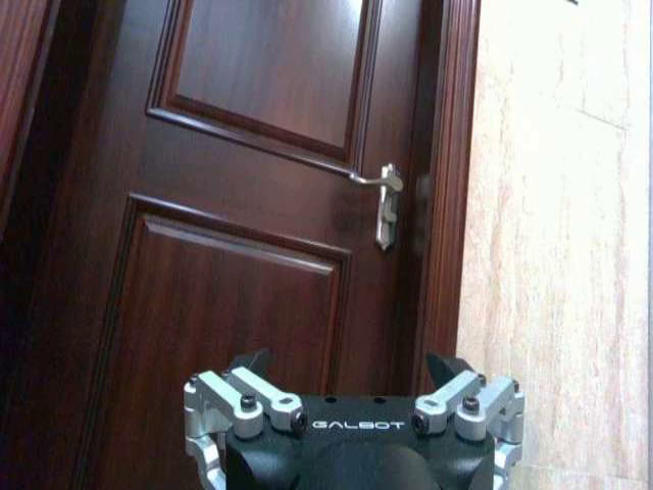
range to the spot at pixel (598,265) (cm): 71.1
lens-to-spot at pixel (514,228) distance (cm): 67.9
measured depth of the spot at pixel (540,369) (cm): 65.5
